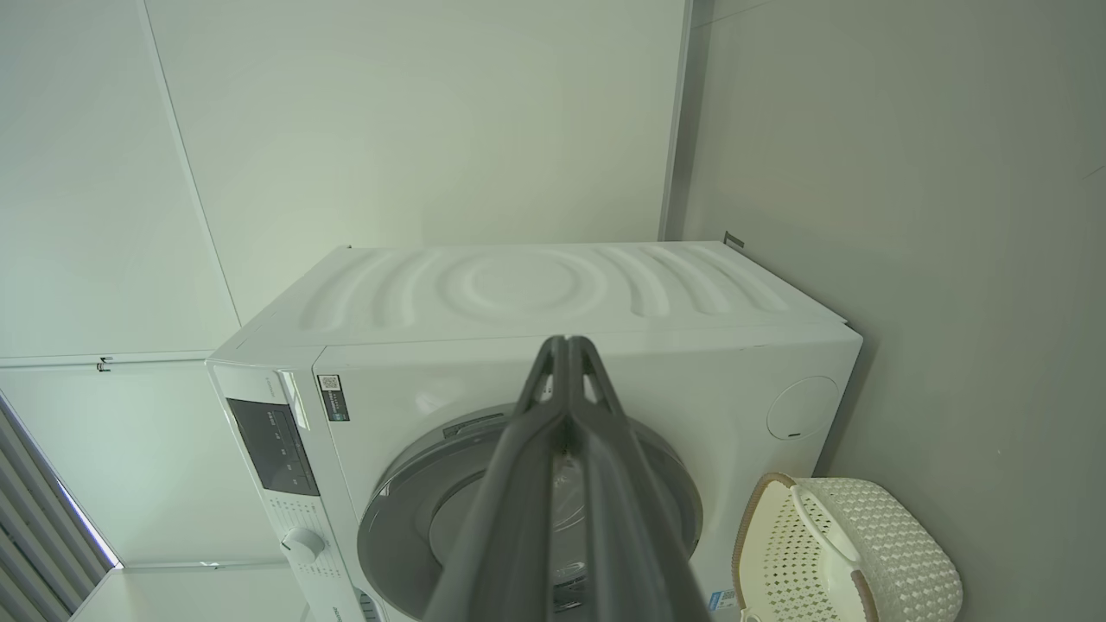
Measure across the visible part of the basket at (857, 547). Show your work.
Real span ≈ 25.8 cm
Opposite edges: (735, 547), (940, 547)
Span in the image = 940 - 735 = 205 px
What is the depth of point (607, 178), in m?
1.051
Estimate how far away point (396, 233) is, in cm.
102.6
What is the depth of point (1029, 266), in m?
0.362
